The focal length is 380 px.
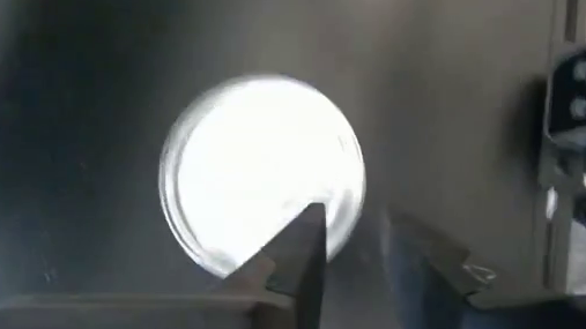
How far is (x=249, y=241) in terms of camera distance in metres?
0.174

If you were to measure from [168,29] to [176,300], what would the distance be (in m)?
0.193

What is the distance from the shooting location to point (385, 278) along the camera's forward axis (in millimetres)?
179

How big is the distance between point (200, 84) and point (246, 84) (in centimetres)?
2.6

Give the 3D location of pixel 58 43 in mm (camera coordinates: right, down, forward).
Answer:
(-123, -64, 203)

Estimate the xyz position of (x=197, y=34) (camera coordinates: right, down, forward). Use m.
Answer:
(-0.050, -0.069, 0.199)

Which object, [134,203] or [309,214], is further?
[134,203]

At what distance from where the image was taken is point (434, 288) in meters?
0.065

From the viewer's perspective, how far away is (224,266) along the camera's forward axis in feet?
0.577

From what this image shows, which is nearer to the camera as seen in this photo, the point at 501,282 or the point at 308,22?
the point at 501,282

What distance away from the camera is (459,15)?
0.630ft

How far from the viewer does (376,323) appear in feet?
0.579

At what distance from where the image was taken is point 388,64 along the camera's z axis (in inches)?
7.52

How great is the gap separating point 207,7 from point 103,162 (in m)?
0.097

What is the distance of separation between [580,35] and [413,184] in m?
0.124

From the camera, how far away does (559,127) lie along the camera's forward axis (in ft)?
0.529

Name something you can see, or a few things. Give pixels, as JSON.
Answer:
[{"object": "bright silver lid", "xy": [261, 176]}]
